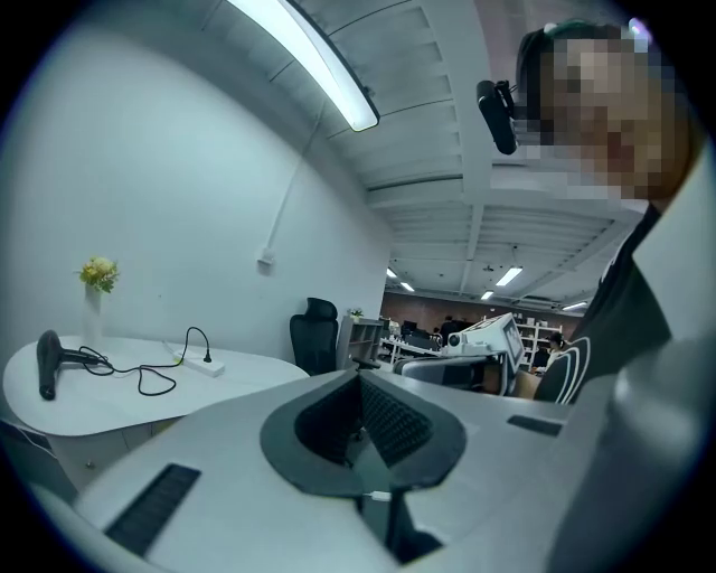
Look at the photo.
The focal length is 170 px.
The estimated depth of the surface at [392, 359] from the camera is 4.04 meters.
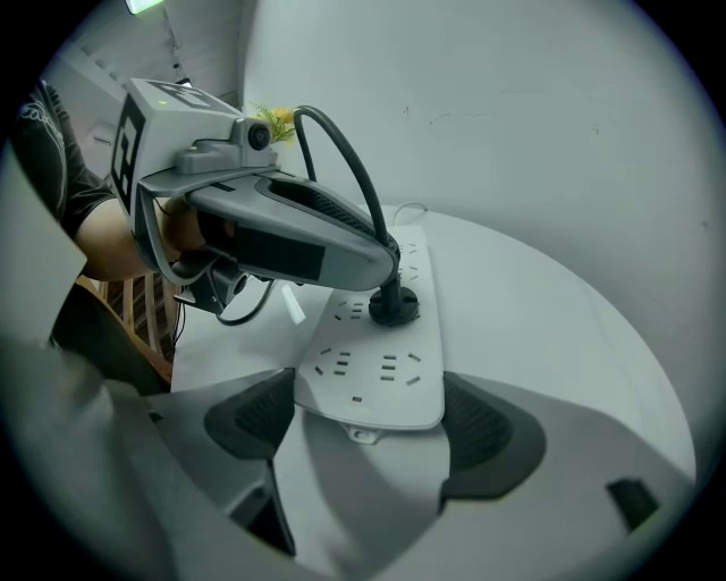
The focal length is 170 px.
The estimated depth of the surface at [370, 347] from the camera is 0.11 meters.
